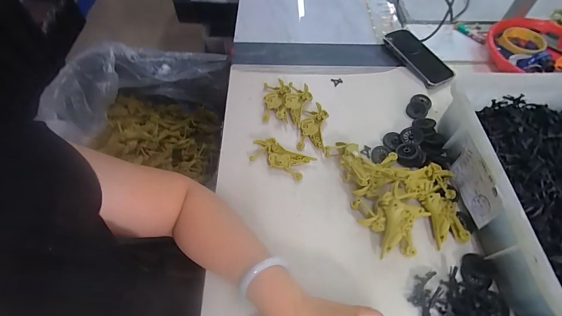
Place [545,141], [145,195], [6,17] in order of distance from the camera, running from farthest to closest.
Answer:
[6,17], [545,141], [145,195]

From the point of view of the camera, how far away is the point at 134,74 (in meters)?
0.72

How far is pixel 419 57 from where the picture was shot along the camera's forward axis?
2.359ft

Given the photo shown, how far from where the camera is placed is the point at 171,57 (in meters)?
0.74

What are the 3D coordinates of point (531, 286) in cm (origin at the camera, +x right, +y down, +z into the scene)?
(28.7, 14.8, 32.6)

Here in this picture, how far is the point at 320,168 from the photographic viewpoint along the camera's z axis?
0.47 metres

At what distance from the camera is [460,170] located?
0.44m

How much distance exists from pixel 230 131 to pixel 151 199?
21.5cm

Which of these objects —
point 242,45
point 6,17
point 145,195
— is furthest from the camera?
point 6,17

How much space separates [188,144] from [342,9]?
0.54 metres

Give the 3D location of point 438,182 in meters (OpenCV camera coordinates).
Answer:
(0.238, 0.037, 0.429)

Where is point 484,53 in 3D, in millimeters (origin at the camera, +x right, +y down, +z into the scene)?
(452, -232, 632)

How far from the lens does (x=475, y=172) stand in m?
0.40

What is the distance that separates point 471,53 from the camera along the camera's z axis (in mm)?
627

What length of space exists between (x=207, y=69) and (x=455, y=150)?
1.963 ft

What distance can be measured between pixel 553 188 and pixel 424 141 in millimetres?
173

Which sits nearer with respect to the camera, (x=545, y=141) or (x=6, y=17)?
(x=545, y=141)

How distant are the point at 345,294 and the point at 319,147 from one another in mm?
226

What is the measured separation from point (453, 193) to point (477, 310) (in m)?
0.15

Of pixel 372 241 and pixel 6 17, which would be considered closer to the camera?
pixel 372 241

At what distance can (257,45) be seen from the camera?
631 mm

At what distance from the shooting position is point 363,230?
40.8 cm

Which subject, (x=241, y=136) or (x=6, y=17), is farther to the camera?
(x=6, y=17)
